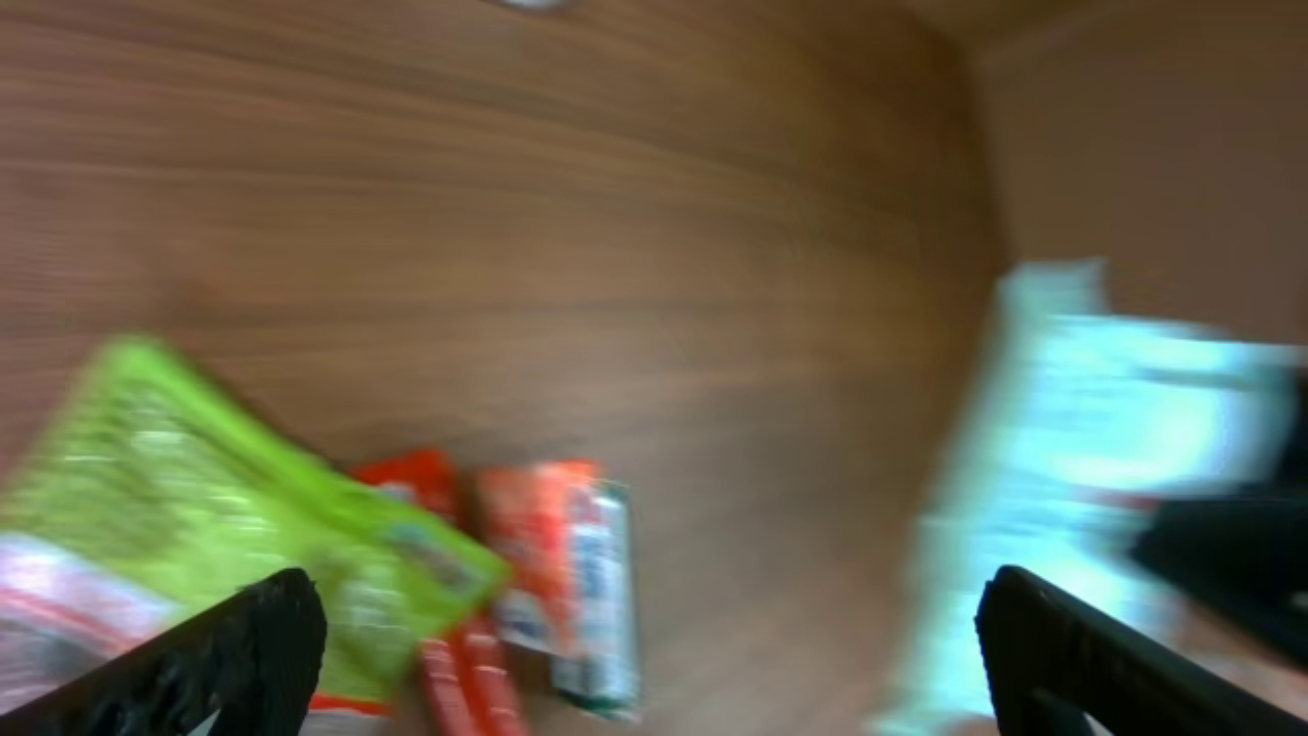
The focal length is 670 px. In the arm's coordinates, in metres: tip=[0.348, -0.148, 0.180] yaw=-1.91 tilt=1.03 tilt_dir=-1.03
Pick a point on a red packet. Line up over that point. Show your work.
Red packet: at (464, 673)
Spot straight below the gripper: (234, 566)
Error right in the image: about 0.089 m
Error up in the image: about -0.043 m
Image right, in the arm's axes = (cos(yaw), sin(yaw)) = (cos(-1.91), sin(-1.91)) = (-0.333, -0.943)
Image up, in the arm's axes = (-sin(yaw), cos(yaw)) = (0.943, -0.333)
Move = error right * image right + error up * image up = 0.089 * (-0.333, -0.943) + (-0.043) * (0.943, -0.333) = (-0.070, -0.070) m
New position = tip + move = (0.348, -0.148) + (-0.070, -0.070) = (0.278, -0.218) m
Length of the move = sqrt((-0.070)^2 + (-0.070)^2) = 0.099 m
Lined up before the move (within 0.02 m)? 0.099 >= 0.02, so no
